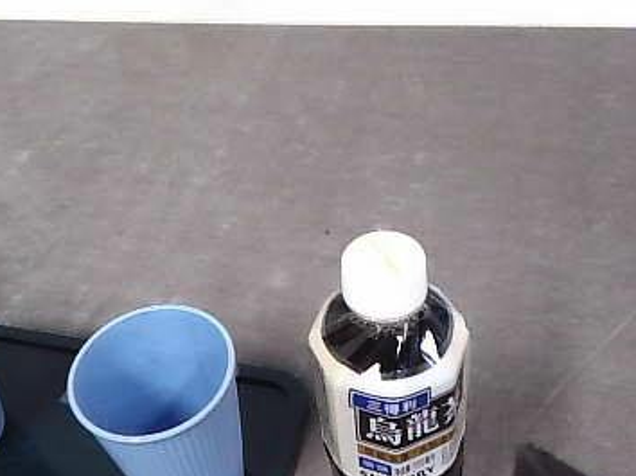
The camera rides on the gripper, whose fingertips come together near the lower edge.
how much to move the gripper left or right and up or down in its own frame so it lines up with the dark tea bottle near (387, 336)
1.9in to the right, 2.1in down.
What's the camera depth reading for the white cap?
Around 11.3in.
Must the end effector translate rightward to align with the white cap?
Yes.
